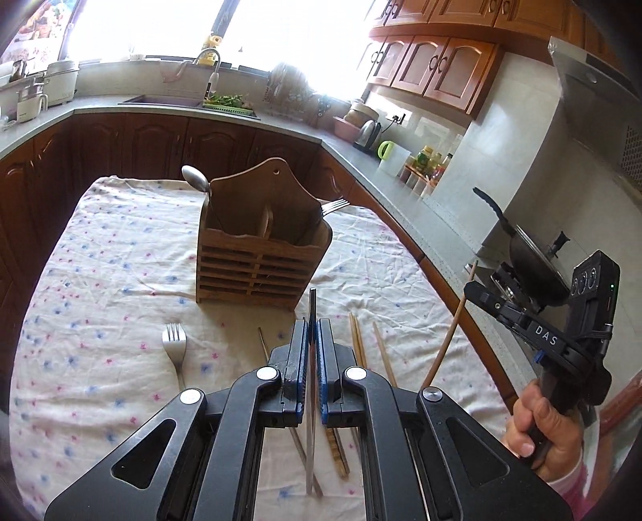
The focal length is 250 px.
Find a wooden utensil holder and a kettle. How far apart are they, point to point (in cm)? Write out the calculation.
Wooden utensil holder: pixel (261, 256), depth ≈ 27.1 cm
Kettle: pixel (367, 136), depth ≈ 134.3 cm
Difference across the image ≈ 87.2 cm
Depth difference = 134.3 - 27.1 = 107.2 cm
Distance = √(difference across the image² + depth difference²) = √(87.2² + 107.2²) = 138.2 cm
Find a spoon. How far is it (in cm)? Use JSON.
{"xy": [194, 178], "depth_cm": 21.3}
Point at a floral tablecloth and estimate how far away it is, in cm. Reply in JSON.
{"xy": [100, 281], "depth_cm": 24.7}
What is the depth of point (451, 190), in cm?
86.8
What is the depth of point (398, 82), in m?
1.04
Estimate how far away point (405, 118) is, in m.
1.38
